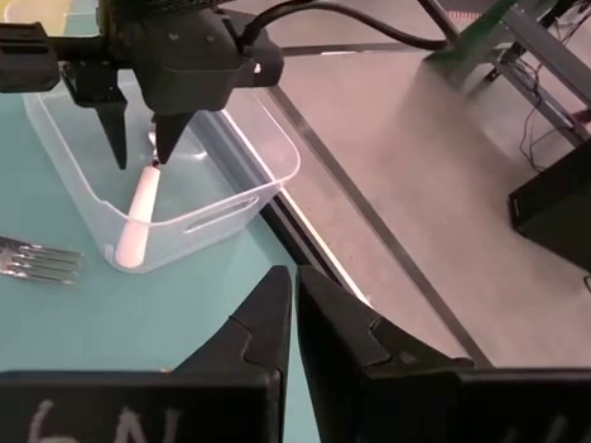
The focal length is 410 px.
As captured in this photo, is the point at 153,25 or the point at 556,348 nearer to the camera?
the point at 153,25

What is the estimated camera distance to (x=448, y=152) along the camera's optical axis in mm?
2256

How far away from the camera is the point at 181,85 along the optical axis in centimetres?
20.6

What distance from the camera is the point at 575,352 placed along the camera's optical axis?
5.961 feet

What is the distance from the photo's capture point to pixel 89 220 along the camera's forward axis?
266 mm

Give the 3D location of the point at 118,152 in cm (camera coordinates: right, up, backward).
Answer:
(-12.7, 5.0, -28.4)

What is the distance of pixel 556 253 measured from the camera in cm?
214.1

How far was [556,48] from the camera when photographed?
220.0 centimetres

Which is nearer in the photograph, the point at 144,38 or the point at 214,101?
the point at 144,38

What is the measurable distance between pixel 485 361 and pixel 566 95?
189.4 cm

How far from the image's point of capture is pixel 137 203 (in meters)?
0.291

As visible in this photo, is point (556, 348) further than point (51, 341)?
Yes

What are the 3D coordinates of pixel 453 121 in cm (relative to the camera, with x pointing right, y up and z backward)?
(92.1, 58.6, -247.1)

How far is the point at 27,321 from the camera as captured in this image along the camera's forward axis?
0.756 feet

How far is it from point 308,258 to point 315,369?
0.245 m

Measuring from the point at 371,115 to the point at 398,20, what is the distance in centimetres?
122.0

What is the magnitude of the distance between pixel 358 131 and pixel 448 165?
0.542 m
